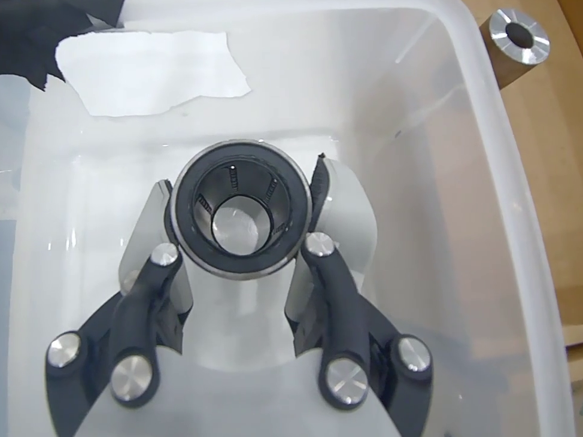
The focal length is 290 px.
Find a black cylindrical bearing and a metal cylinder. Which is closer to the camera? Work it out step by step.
Black cylindrical bearing: at (242, 164), depth ≈ 11.1 cm
Metal cylinder: at (516, 41), depth ≈ 14.6 cm
Depths: 11.1 < 14.6
Answer: black cylindrical bearing
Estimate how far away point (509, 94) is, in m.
0.190
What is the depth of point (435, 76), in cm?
9.9
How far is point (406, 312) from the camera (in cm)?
12.8
